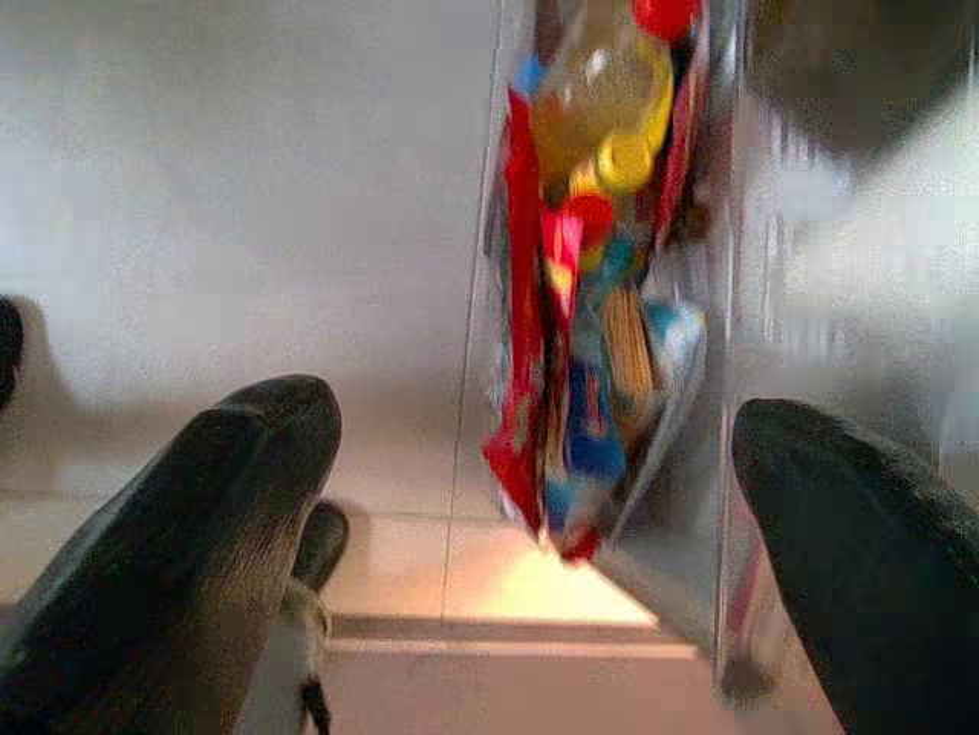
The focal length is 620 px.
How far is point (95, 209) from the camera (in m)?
0.58
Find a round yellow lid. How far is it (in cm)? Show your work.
Location: (623, 152)
Opposite edges: (597, 164), (652, 164)
Apparent size = 652 - 597 = 55 px
Real size ≈ 2.4 cm
Distance = focal length * real size / apparent size = 620 * 2.4 / 55 = 27.1 cm
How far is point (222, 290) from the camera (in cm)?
59.9
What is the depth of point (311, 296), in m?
0.61
